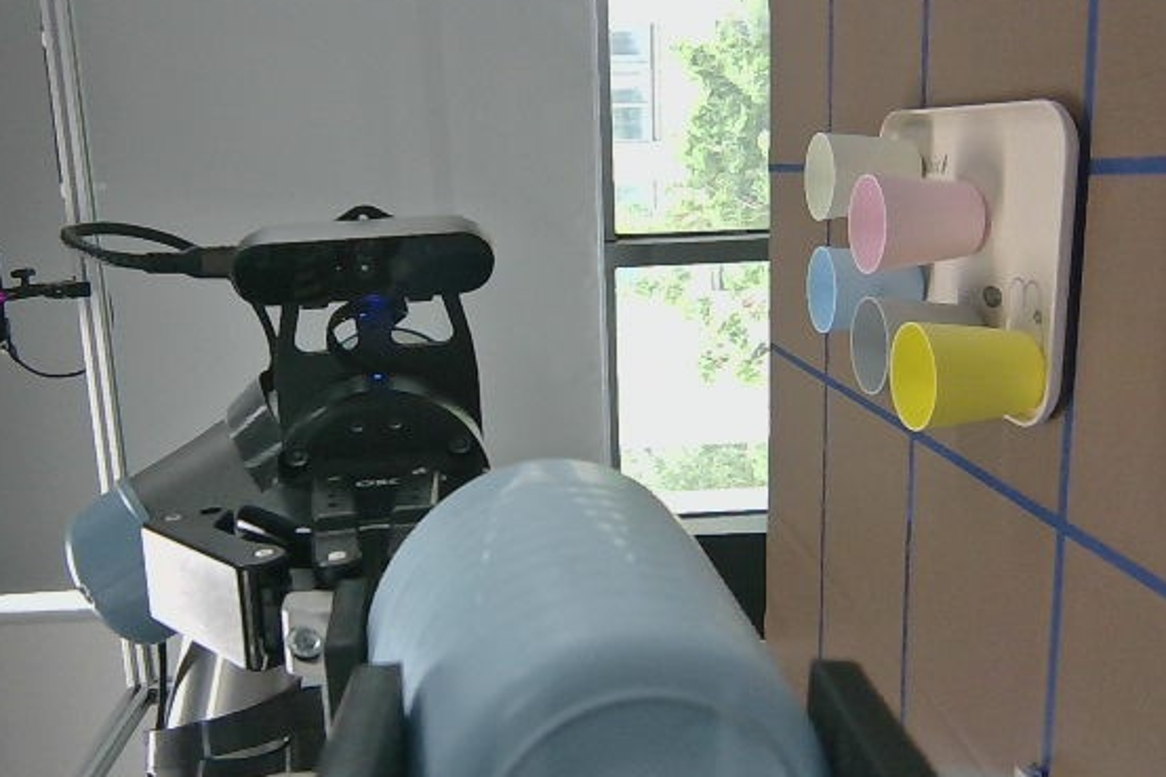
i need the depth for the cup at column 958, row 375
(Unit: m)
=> 0.647 meters, roughly.
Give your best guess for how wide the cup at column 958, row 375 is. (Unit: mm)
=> Looks like 65 millimeters.
